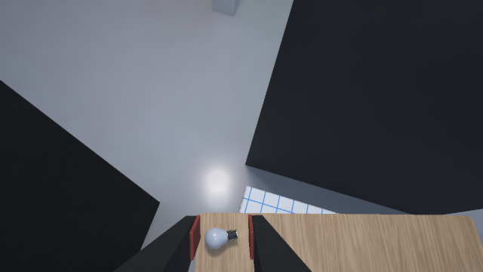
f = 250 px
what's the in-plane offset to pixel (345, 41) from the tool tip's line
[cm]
20.0cm right and 21.1cm up.

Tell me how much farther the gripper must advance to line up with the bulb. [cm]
15.5cm.

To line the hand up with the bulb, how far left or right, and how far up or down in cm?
1.6cm left and 8.2cm down.

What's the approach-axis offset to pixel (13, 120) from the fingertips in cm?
17.6cm.

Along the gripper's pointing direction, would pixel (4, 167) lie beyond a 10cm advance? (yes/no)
Yes.

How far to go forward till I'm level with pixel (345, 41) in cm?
29.7cm.

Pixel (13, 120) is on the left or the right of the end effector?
Left.

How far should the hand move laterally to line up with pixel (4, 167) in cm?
31.0cm left.

